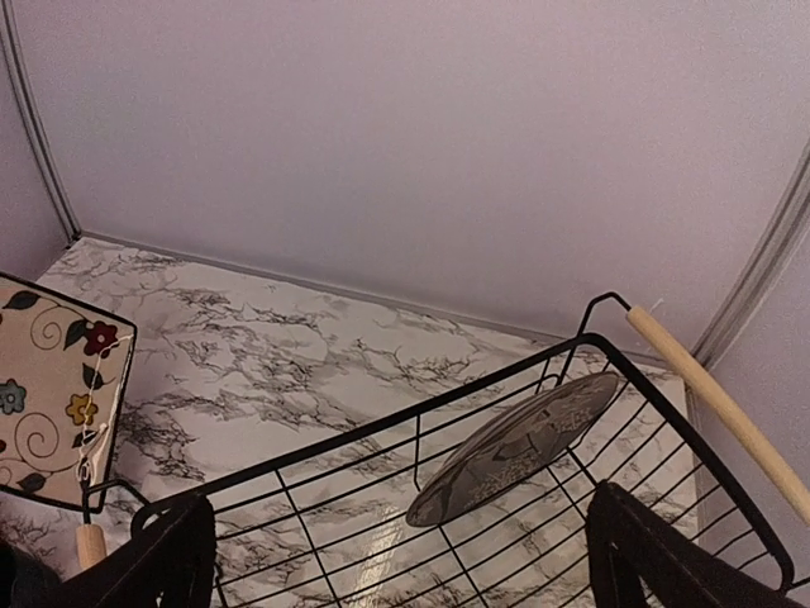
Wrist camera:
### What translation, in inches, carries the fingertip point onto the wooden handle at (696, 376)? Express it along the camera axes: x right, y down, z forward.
(9.5, 0.3, 7.7)

